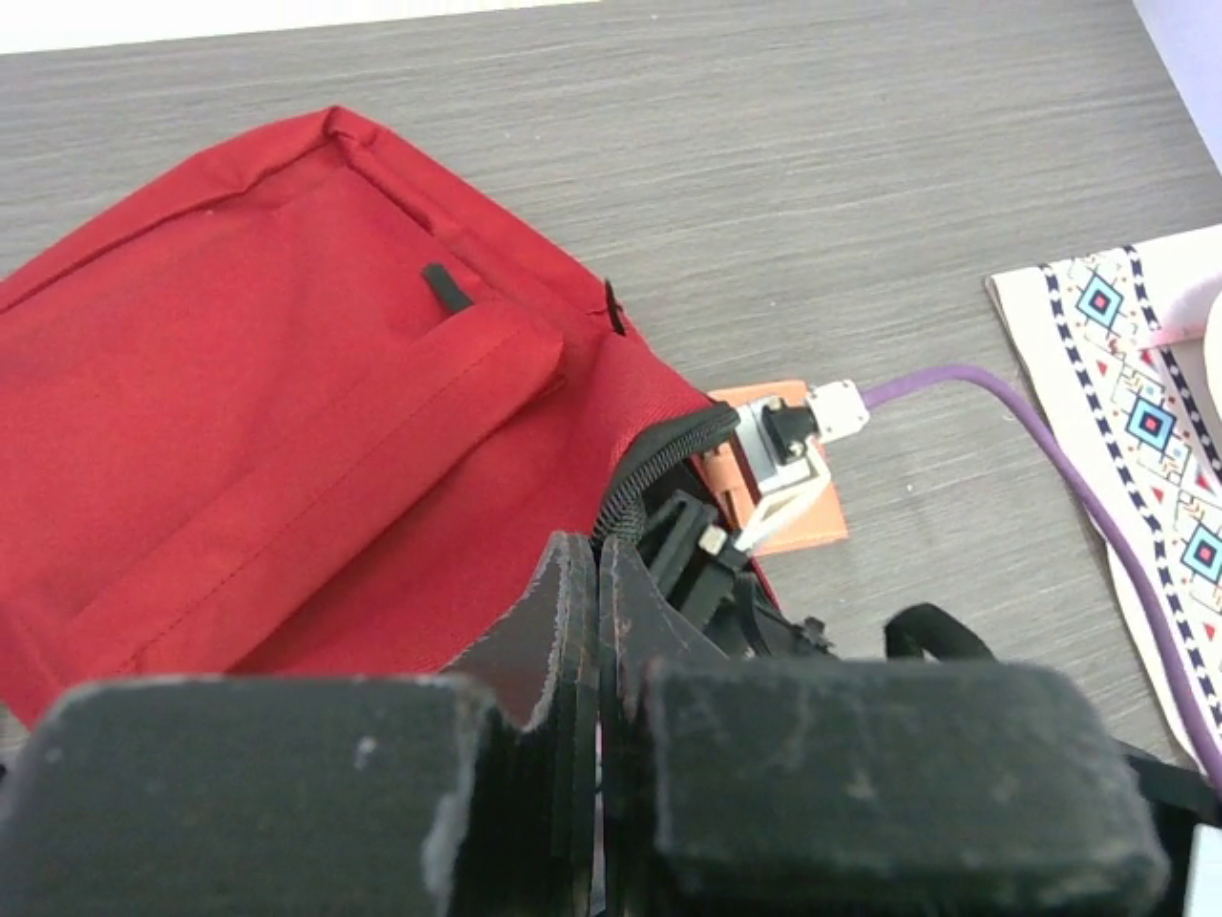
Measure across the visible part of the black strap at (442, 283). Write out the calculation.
Real span: about 3.0 cm
Edge pixels: (427, 265), (462, 308)
Span in the image = sqrt((462 - 427)^2 + (308 - 265)^2) = 55 px
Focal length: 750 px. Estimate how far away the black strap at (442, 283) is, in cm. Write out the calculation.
Depth = focal length * real span / span in the image = 750 * 3.0 / 55 = 40.9 cm
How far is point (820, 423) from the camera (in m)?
0.286
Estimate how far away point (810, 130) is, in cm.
55.4
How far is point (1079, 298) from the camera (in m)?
0.545
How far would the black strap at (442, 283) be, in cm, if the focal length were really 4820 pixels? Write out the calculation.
Depth = focal length * real span / span in the image = 4820 * 3.0 / 55 = 262.9 cm
